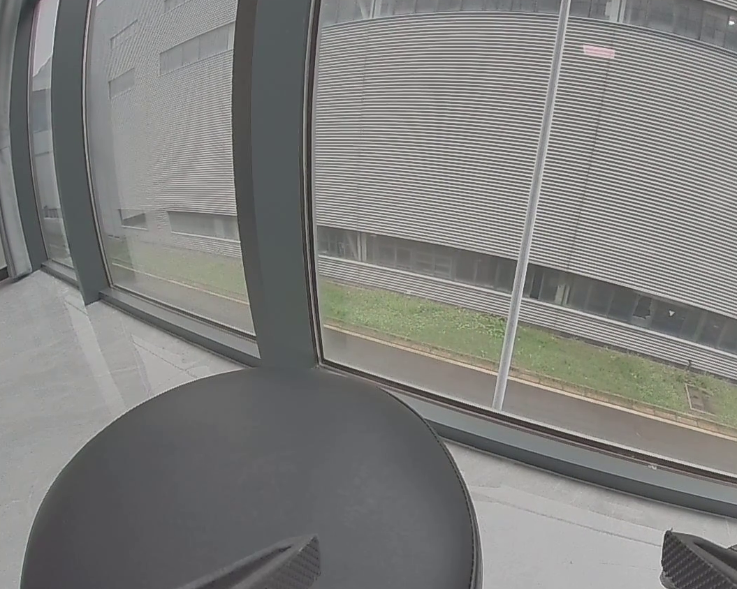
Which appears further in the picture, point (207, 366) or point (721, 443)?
point (207, 366)

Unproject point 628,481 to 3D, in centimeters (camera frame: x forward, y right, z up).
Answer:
(54.7, 51.6, -38.2)

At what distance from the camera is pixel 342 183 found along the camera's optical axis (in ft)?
2.526

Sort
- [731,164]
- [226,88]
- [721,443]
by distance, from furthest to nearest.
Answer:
[226,88], [721,443], [731,164]

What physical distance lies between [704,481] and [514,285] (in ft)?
2.046

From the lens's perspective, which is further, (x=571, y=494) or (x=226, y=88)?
(x=226, y=88)

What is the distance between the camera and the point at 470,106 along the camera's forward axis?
0.583 meters

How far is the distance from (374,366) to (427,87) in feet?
2.020

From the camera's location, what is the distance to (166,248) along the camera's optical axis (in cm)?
118.5

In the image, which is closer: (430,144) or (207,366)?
(430,144)

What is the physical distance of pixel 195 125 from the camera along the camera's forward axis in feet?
3.083

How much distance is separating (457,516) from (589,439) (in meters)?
0.656

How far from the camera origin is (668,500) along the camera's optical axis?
50.2cm

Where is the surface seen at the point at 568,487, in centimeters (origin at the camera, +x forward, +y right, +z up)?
(59.9, 39.4, -39.8)

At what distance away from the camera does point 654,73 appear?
402 millimetres

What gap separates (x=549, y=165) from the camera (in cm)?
54.0

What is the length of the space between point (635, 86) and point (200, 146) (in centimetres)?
97.6

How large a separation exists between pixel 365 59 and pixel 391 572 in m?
0.772

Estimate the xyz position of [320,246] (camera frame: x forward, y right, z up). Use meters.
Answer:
(0.852, -0.108, 0.107)

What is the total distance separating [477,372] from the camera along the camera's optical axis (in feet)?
2.442

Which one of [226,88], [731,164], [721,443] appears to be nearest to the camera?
[731,164]

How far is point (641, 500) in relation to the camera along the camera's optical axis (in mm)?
528

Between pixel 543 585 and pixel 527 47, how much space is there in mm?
893
